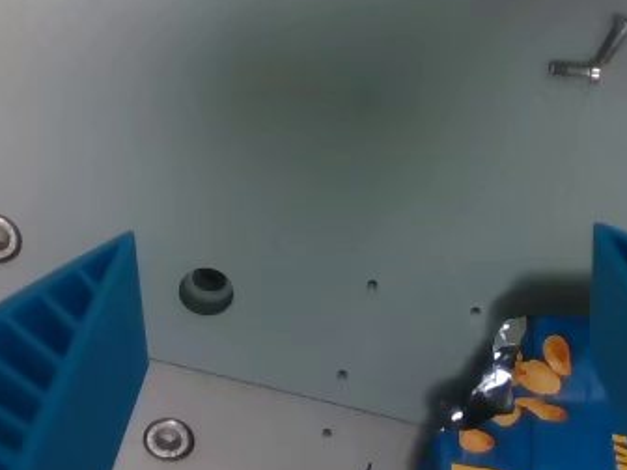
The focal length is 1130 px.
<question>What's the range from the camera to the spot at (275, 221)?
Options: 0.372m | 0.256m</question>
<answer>0.372m</answer>
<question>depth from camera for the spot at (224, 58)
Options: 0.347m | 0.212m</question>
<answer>0.347m</answer>
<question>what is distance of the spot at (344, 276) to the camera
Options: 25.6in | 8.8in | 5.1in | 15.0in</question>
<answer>15.0in</answer>
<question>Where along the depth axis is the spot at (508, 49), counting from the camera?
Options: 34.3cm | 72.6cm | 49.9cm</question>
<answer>34.3cm</answer>
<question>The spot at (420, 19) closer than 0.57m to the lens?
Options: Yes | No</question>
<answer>Yes</answer>
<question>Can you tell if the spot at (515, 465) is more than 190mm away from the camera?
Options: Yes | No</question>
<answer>Yes</answer>
